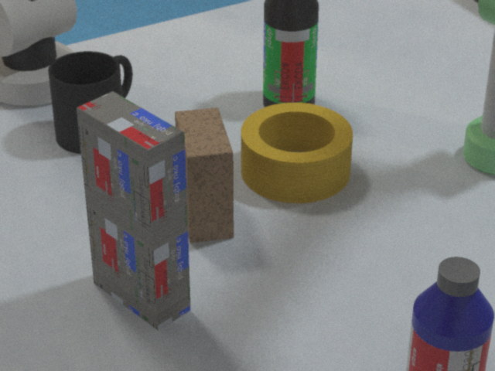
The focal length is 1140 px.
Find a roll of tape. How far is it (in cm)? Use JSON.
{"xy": [295, 168], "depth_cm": 108.3}
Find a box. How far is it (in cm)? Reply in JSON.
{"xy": [207, 175], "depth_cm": 101.4}
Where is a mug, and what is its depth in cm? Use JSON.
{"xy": [80, 94], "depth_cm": 113.6}
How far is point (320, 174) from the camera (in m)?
1.092
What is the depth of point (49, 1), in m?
1.215
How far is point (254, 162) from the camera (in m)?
1.103
